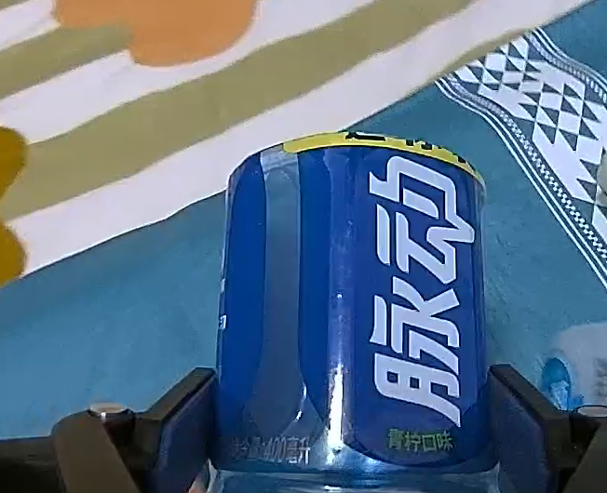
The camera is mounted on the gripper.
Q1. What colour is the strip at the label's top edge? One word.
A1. Yellow

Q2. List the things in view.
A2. Labelled bottle, gripper fingers, patterned fabric

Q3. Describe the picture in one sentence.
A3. A gripper's two dark fingers are on either side of a drink bottle with Chinese writing on its label, in front of patterned fabric.

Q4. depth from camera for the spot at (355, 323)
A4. It's about 13 cm away.

